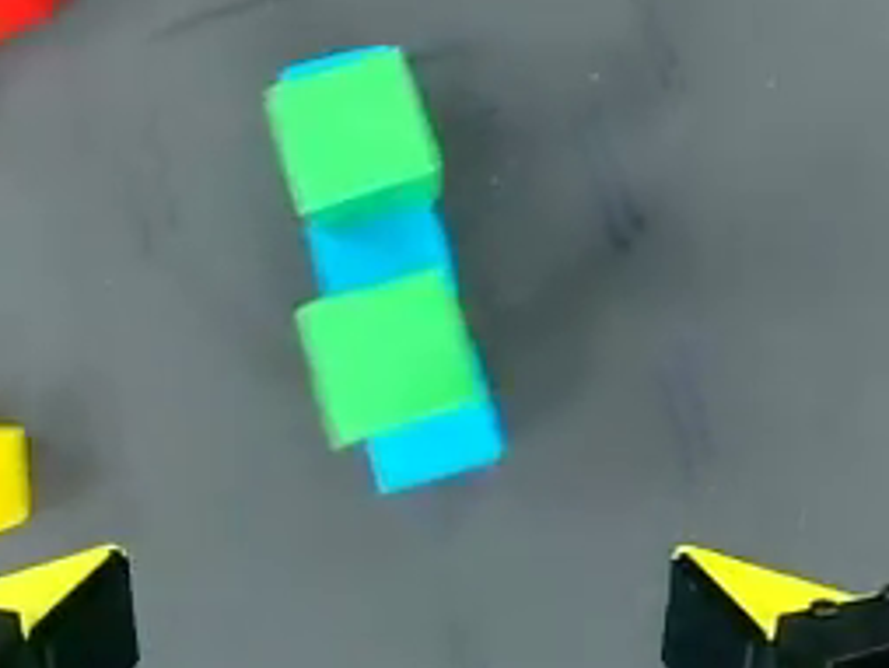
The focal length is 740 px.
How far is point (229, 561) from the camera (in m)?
0.201
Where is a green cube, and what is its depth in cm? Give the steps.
Location: (390, 351)
Edge pixels: (313, 379), (462, 329)
Span in pixels = √((462 - 313)² + (379 - 329)²) = 157 px
True span ≈ 3.2 cm
Depth = focal length · true span / span in pixels = 740 · 3.2 / 157 = 15.1 cm
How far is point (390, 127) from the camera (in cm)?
15.2
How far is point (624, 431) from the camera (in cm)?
20.3
